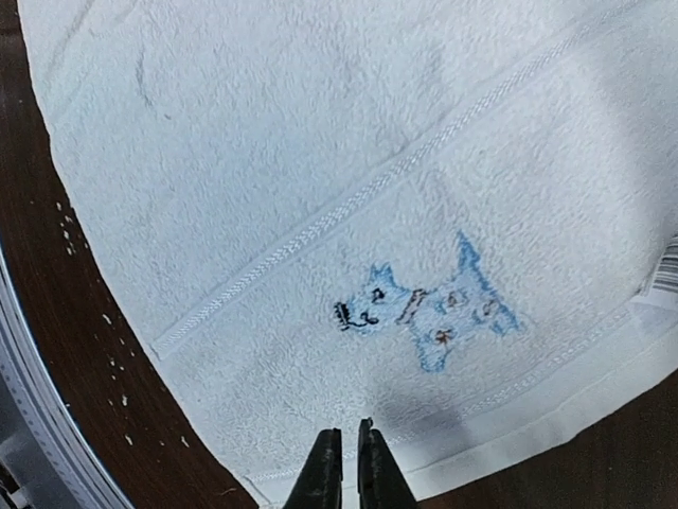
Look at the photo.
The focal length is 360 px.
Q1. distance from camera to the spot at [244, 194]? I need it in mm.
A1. 105 millimeters

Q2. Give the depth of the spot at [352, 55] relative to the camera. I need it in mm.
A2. 87 millimeters

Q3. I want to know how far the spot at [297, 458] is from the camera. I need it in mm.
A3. 122 millimeters

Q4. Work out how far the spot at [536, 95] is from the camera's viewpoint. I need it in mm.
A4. 76 millimeters

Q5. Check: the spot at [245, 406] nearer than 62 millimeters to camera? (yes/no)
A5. no

